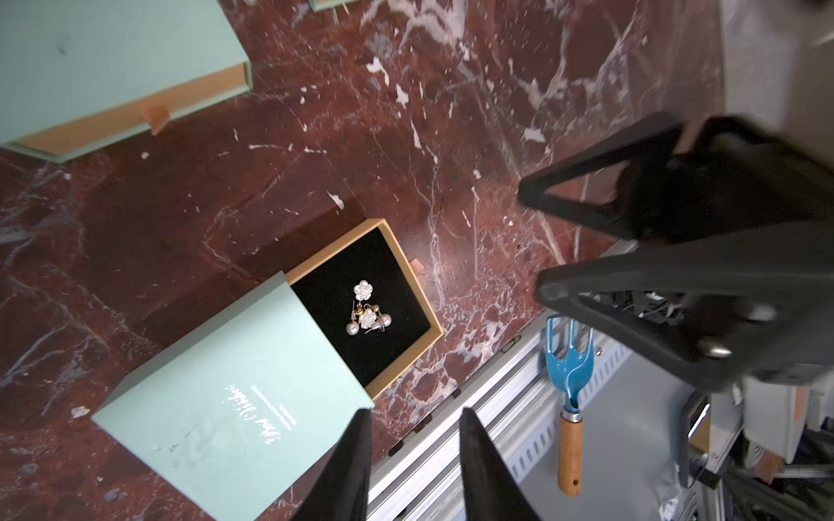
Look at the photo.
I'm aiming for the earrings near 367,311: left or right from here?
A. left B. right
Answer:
A
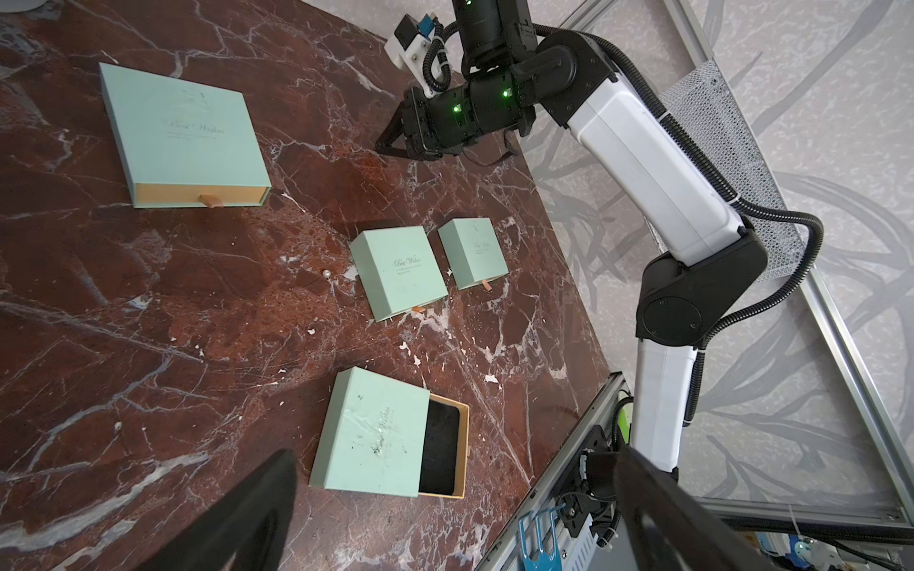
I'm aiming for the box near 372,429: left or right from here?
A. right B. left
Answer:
B
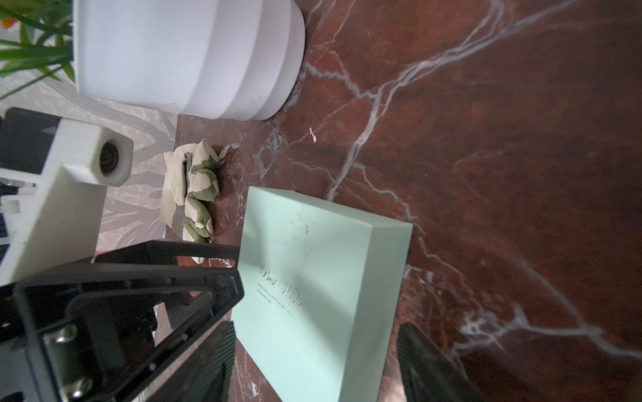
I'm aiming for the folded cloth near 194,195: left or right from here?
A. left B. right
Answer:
A
